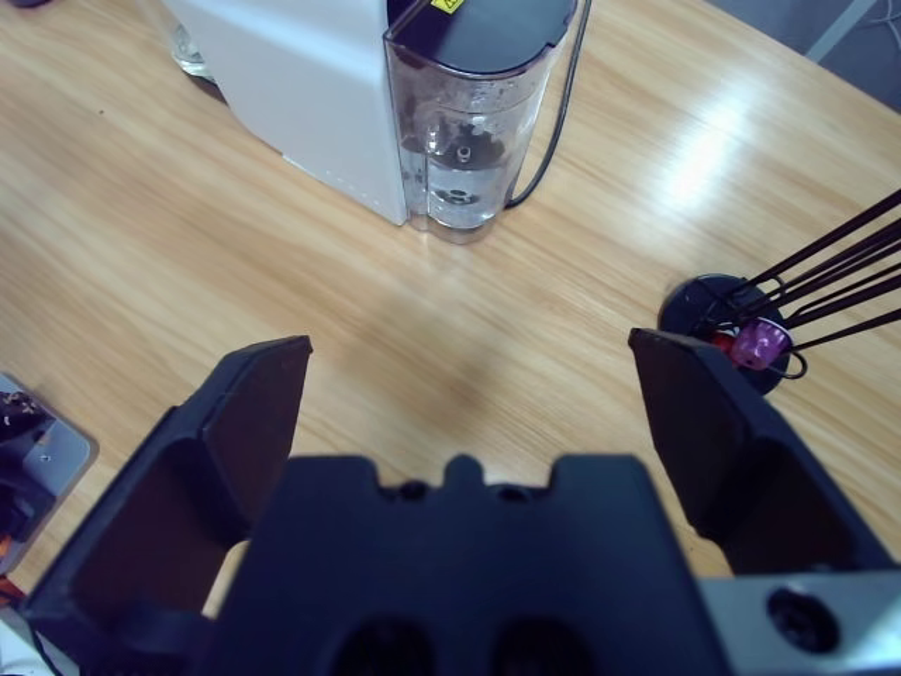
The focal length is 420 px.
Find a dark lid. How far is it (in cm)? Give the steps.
Position in the image: (470, 35)
Opposite edges: (390, 37), (562, 37)
Size in pixels = 562 − 390 = 172 px
True size ≈ 8.4 cm
Distance from the camera = focal length × true size ÷ size in pixels = 420 × 8.4 ÷ 172 = 20.5 cm
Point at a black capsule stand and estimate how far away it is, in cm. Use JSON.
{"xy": [711, 303], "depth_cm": 34.9}
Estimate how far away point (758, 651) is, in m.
0.041
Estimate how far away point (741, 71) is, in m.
0.431
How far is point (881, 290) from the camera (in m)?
0.237
